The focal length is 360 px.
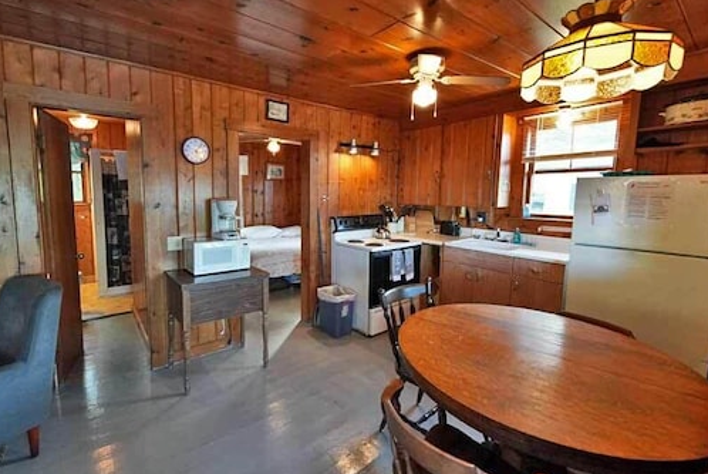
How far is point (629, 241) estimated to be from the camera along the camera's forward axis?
8.47 feet

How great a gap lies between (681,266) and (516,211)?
4.96 feet

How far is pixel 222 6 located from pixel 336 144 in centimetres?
222

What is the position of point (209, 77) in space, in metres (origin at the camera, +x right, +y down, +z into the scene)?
(-1.19, -1.30, 2.79)

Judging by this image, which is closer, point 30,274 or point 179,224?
point 30,274

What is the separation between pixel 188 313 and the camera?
8.27ft

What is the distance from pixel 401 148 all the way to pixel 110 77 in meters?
3.22

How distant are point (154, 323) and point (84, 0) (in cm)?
225

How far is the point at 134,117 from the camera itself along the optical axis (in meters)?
2.55

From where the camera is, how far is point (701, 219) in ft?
7.63

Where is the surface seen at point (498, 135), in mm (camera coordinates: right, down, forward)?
(1411, -1007, 3637)

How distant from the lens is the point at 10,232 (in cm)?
215

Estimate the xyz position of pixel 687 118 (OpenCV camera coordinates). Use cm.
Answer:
(225, -81, 260)

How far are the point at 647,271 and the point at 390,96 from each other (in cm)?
239

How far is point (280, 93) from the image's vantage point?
129 inches

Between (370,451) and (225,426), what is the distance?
0.89 meters

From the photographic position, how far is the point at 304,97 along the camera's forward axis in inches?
135

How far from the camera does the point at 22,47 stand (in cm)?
205

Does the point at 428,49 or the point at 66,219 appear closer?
the point at 428,49

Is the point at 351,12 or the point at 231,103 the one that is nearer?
the point at 351,12

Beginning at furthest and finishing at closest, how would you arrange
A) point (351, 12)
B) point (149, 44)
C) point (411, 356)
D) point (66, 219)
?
point (66, 219)
point (149, 44)
point (351, 12)
point (411, 356)

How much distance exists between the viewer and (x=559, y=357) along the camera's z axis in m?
1.55

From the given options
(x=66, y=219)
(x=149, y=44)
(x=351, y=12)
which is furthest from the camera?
(x=66, y=219)
